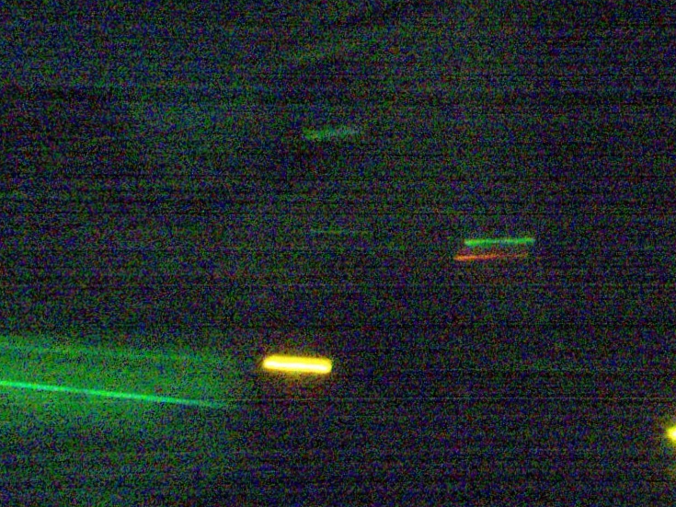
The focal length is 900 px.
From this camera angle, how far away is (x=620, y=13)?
4346 mm

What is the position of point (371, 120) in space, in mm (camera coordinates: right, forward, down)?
(219, 5603, -779)

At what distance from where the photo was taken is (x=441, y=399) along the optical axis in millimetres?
5085

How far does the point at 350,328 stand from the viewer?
567 cm

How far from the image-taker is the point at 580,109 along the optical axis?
4538 millimetres

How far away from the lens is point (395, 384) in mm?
5566

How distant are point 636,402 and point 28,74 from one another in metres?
32.0

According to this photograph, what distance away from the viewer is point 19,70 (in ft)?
110

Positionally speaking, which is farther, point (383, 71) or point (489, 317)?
point (383, 71)

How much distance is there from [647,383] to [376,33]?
8.68ft

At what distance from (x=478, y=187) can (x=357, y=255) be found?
1.03 m

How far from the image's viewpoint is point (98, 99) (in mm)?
34322

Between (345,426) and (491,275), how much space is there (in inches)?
55.0

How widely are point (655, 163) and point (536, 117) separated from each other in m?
0.81

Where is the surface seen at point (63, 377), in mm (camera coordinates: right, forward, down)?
(-3598, 13313, 1626)

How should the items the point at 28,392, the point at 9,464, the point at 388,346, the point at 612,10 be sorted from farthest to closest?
the point at 28,392
the point at 9,464
the point at 388,346
the point at 612,10

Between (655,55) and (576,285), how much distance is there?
4.34ft

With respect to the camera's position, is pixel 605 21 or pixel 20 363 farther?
pixel 20 363

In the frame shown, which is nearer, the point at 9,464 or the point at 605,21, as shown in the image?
the point at 605,21

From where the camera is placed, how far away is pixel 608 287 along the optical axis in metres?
4.40

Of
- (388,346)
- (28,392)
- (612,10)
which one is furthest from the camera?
(28,392)

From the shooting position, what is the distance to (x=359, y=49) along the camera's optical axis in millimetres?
5882

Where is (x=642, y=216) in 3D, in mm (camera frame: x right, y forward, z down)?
(1463, 4175, -173)
